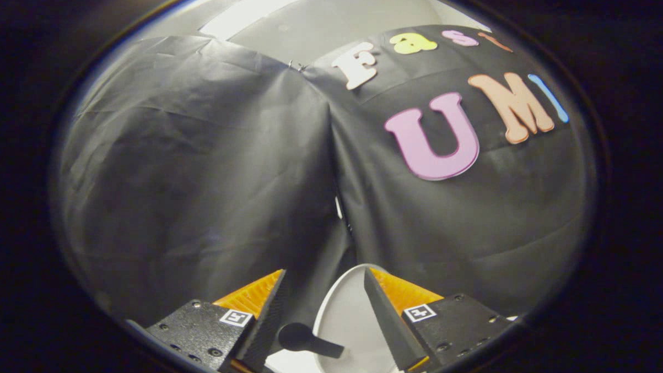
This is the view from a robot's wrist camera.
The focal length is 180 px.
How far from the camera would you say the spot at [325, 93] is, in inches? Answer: 34.9 inches, roughly.
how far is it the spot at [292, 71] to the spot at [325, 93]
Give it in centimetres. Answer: I get 44.3 centimetres.
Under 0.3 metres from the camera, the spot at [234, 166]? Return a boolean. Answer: False
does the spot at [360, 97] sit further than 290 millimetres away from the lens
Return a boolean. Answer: True
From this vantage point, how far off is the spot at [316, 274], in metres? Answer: 0.382 metres from the camera.
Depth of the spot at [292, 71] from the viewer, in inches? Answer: About 39.6 inches.
